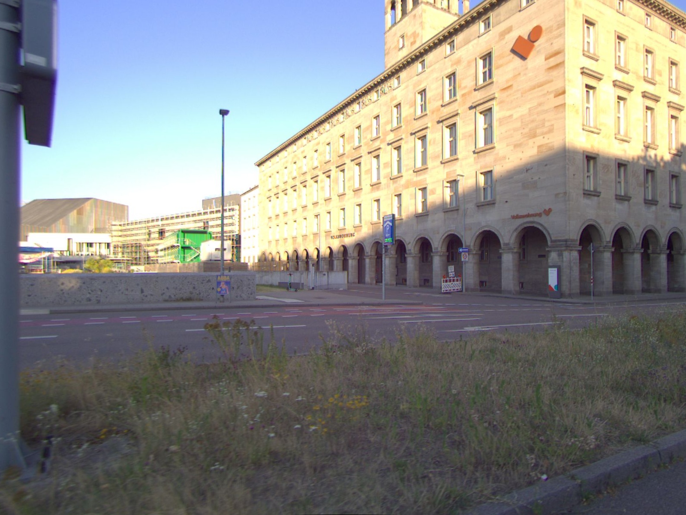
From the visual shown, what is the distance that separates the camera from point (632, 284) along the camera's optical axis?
1139 inches

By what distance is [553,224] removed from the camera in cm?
2576

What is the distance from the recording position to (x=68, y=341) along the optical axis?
834cm

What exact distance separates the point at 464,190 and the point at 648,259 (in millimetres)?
14104

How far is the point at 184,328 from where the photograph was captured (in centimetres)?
1069

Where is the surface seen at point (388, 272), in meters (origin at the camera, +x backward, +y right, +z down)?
(-40.98, 4.41, 1.39)

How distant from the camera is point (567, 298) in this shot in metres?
23.6

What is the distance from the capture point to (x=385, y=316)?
13581 mm

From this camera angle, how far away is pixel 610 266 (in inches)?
1332

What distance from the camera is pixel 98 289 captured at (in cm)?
2036

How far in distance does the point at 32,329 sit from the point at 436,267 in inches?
1138

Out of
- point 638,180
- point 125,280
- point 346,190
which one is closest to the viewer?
point 125,280

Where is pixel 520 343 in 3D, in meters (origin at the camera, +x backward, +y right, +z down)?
(-6.92, 2.93, 1.37)

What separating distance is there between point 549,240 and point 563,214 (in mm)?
1702

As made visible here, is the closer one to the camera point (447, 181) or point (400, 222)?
point (447, 181)

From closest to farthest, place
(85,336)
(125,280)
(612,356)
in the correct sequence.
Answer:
1. (612,356)
2. (85,336)
3. (125,280)

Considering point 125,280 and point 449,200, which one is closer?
point 125,280

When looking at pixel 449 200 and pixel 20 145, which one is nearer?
pixel 20 145

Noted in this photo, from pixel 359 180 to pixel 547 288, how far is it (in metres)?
24.5

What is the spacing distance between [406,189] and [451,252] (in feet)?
22.4

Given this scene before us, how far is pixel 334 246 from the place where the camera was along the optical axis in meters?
50.3

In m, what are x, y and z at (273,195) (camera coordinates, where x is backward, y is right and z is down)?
(-68.55, -11.24, -9.62)

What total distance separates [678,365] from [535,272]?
27894 millimetres
